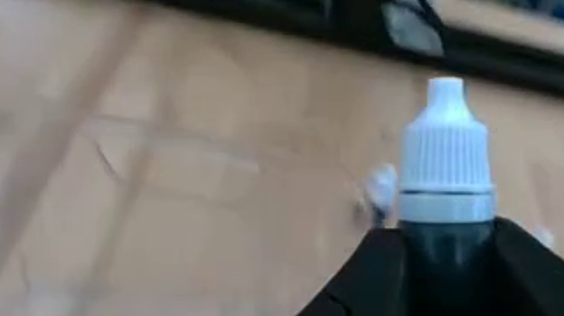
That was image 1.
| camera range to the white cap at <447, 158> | 9.8 cm |
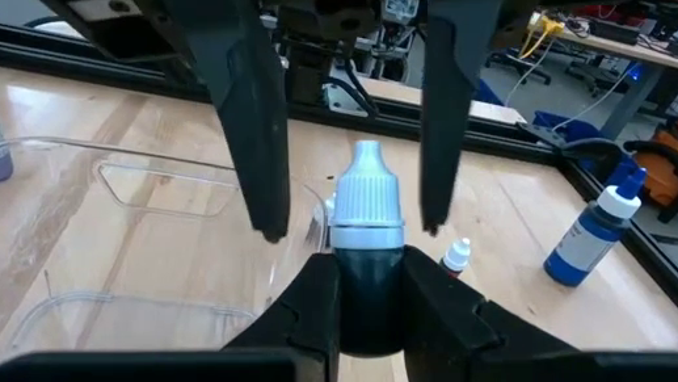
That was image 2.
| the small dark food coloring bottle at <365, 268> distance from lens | 9.7 cm |
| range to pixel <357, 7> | 13.6 cm |
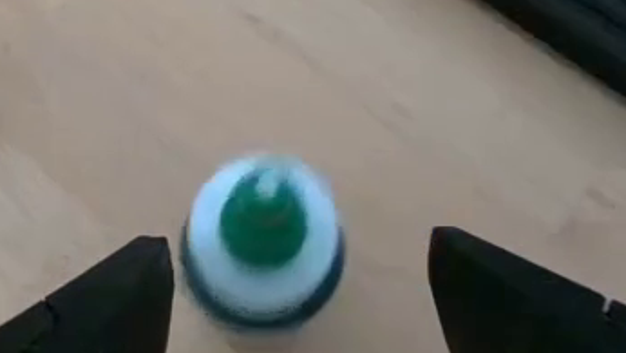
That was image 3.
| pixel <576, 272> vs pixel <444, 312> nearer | Pixel <444, 312> |
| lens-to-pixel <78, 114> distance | 20.9 cm |
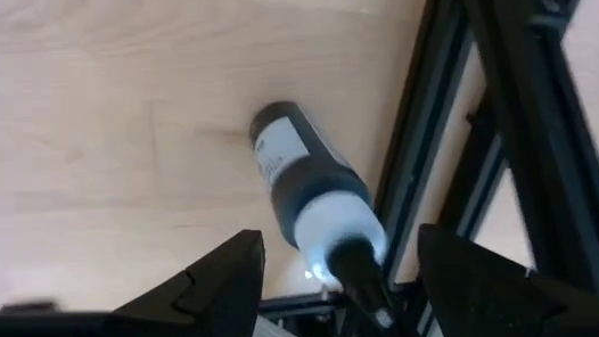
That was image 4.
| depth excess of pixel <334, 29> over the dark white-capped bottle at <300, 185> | 3.9 cm |
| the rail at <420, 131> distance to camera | 20.6 cm |
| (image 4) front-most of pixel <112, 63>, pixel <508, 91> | Pixel <508, 91> |
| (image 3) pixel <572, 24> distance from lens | 22.4 cm |
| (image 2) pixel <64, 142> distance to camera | 38.2 cm |
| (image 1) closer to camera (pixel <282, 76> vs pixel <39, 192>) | Pixel <39, 192> |
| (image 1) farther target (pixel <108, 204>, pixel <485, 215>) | Pixel <108, 204> |
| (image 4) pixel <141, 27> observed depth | 16.1 cm |
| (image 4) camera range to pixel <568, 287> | 6.5 cm |
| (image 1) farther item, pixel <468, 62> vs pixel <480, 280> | Pixel <468, 62> |
